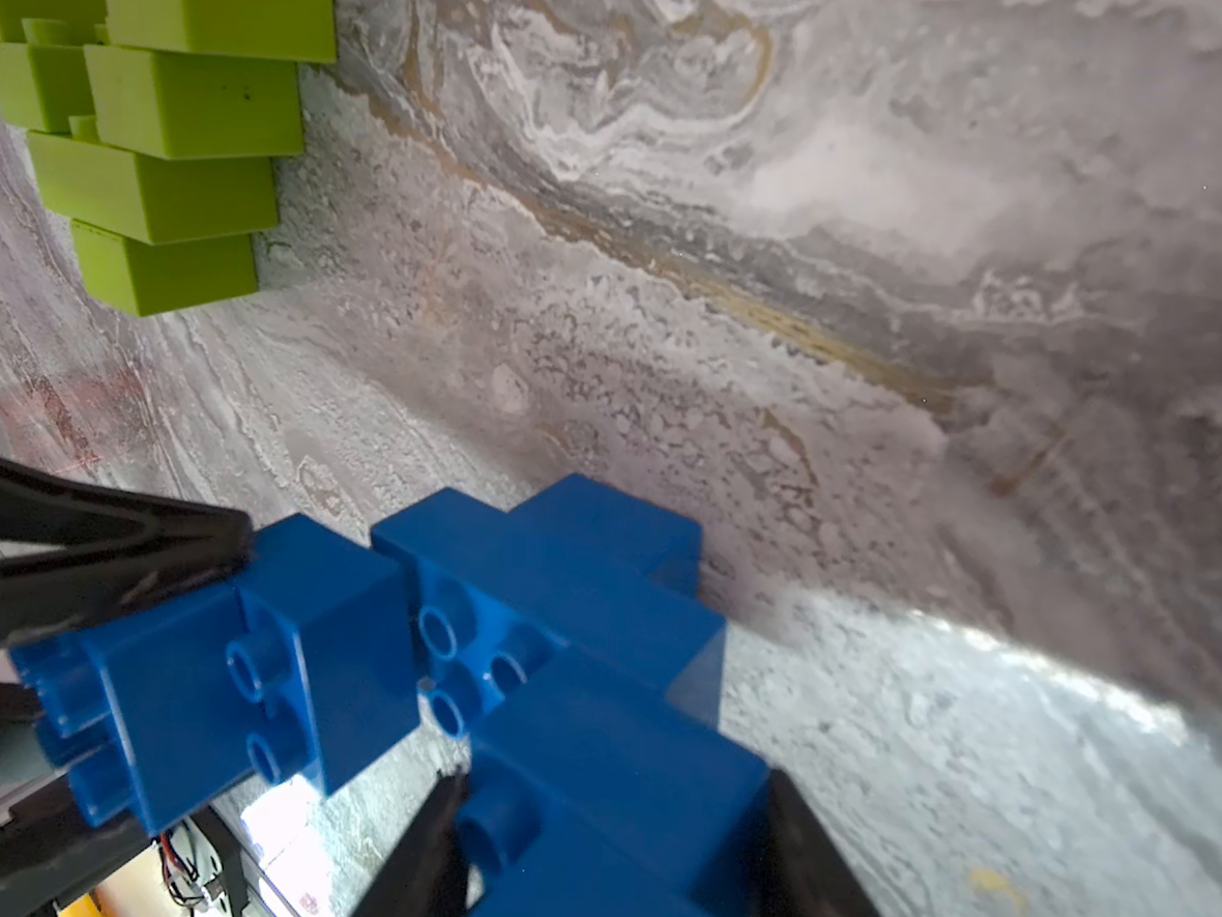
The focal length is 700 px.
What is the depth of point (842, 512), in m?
0.113
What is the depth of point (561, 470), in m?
0.148
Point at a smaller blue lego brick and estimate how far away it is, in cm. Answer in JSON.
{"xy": [584, 748], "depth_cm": 8.5}
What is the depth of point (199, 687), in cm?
10.8
